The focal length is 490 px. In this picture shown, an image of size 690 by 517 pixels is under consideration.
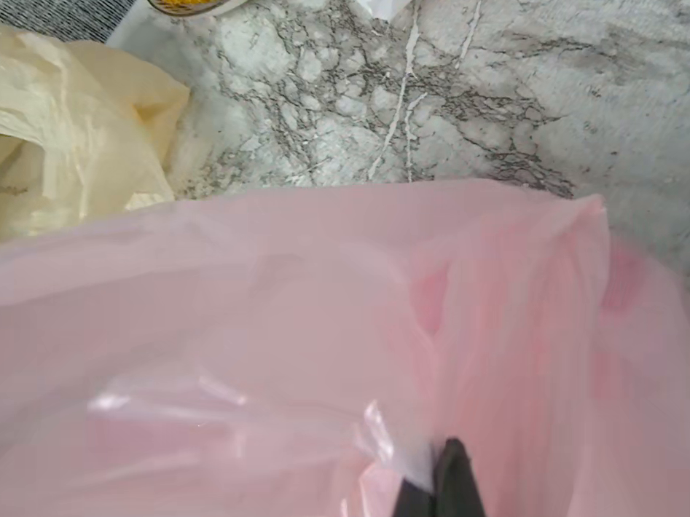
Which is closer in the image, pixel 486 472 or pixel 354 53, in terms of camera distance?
pixel 486 472

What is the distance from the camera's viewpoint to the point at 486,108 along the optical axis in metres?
0.345

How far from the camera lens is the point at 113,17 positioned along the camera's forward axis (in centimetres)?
67.9

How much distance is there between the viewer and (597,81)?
0.999ft

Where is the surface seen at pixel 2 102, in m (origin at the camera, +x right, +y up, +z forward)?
(-0.270, 0.122, 0.445)

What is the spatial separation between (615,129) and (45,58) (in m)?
0.455

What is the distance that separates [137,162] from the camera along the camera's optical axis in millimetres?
414

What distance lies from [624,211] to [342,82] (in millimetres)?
255

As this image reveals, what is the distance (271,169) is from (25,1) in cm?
41.0

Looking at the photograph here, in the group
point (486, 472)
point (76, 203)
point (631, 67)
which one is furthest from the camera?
point (76, 203)

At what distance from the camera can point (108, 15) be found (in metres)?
0.675

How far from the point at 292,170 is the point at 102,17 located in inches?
16.72

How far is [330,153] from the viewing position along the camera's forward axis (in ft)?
1.344

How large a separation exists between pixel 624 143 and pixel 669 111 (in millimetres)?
34

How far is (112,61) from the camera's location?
48.2 cm

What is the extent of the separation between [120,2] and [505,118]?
1.877 feet

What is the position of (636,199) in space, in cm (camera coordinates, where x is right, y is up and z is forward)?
(18.3, 3.4, 27.7)

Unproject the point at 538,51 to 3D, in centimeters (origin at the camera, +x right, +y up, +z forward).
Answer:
(14.5, 14.5, 33.3)

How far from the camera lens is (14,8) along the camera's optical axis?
0.619 meters

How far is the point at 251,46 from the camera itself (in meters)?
0.492

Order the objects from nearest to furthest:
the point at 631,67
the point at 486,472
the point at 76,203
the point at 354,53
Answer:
the point at 486,472, the point at 631,67, the point at 76,203, the point at 354,53
